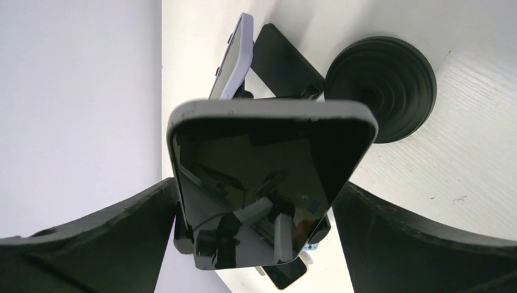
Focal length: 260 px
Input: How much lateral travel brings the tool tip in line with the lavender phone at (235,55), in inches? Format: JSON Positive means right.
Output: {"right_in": -0.8}
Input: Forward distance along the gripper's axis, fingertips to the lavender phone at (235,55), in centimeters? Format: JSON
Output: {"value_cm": 14.4}
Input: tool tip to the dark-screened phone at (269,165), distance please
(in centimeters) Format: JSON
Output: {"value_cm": 5.8}
